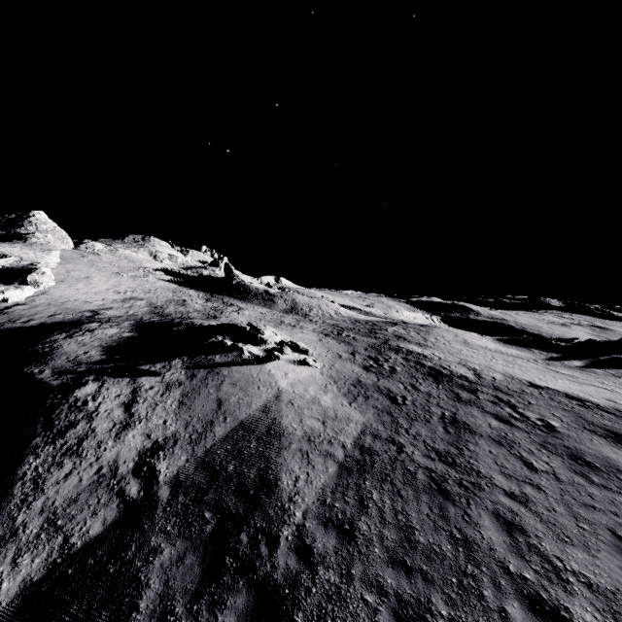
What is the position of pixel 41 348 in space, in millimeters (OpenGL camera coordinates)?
(-13021, -1807, -15016)

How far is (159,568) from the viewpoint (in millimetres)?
6336

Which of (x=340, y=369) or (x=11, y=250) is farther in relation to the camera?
(x=11, y=250)

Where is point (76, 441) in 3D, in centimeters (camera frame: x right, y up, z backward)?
(-703, -392, -932)

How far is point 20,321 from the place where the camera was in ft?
74.3

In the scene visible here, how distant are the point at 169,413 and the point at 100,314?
19984mm

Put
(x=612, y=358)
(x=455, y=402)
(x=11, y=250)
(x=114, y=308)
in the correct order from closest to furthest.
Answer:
1. (x=455, y=402)
2. (x=114, y=308)
3. (x=612, y=358)
4. (x=11, y=250)

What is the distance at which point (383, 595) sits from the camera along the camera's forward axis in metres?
5.91

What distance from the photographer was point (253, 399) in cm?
1285

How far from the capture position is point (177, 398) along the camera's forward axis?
487 inches

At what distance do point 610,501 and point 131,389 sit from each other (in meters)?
15.8

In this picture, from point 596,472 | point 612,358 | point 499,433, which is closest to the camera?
point 596,472

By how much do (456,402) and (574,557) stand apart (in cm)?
783

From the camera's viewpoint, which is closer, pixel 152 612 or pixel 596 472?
pixel 152 612

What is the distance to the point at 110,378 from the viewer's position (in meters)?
12.5

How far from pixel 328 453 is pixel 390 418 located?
3.60 metres

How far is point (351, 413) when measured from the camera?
1267 centimetres

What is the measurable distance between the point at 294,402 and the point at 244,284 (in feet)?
134

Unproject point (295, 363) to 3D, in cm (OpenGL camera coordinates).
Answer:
(-83, -291, -1709)

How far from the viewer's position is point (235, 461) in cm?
955

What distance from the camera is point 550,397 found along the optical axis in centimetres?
1652

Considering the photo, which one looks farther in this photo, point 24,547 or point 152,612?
point 24,547

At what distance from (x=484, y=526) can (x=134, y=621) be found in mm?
7491
